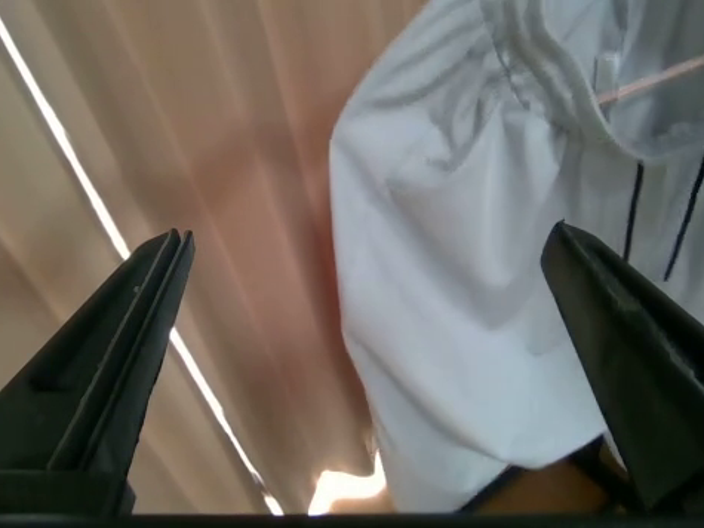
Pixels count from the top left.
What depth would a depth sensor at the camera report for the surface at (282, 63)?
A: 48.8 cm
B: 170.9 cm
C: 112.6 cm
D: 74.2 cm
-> A
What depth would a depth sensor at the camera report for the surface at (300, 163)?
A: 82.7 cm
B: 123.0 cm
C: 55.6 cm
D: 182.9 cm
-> C
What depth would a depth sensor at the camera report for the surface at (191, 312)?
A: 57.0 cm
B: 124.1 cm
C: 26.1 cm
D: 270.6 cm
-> A
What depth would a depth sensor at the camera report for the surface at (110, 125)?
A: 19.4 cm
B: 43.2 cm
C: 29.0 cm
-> B
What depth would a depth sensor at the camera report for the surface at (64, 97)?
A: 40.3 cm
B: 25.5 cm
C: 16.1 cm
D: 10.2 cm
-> A
